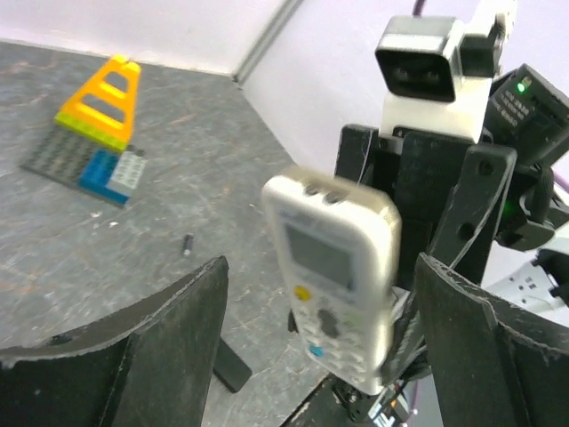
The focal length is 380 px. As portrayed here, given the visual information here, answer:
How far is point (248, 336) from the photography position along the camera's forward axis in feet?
1.867

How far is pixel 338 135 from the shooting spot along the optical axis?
951 mm

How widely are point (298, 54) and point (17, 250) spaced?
0.758m

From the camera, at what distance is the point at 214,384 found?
49.6 centimetres

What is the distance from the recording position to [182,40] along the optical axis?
2.873ft

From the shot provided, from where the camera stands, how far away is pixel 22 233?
0.474 m

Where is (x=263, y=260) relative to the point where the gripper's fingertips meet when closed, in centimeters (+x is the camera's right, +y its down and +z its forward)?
(-5.0, 6.3, 53.6)

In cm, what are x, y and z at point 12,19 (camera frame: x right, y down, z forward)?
(-42.3, -30.4, 64.6)

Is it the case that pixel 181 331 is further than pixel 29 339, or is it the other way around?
pixel 29 339

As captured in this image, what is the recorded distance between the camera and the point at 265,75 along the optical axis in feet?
3.433

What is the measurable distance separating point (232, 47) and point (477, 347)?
3.357 ft

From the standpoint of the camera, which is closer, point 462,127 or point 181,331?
point 181,331

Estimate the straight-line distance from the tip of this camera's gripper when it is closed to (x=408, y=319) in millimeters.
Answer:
57

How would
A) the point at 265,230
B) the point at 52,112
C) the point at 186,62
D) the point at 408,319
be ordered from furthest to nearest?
the point at 186,62 > the point at 265,230 > the point at 52,112 > the point at 408,319

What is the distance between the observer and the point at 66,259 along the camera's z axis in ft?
1.593

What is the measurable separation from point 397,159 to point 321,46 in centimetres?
79.5

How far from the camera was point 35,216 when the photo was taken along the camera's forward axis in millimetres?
495

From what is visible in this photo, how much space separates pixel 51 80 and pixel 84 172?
0.688 feet

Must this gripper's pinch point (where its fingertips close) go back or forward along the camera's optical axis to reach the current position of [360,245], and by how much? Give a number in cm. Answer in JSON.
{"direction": "back", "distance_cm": 2.8}

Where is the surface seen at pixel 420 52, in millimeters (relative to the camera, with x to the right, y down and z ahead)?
(67, -80, 183)

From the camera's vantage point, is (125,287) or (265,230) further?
(265,230)

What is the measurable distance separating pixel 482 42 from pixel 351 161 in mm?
91

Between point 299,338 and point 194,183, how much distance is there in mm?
321

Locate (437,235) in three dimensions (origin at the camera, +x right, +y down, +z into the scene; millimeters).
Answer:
(77, 11, 186)

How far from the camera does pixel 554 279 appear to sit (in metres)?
0.473

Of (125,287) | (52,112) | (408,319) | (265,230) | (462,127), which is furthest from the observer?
(265,230)

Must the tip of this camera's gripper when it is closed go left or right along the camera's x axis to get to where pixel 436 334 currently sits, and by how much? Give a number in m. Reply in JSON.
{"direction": "right", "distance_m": 0.033}
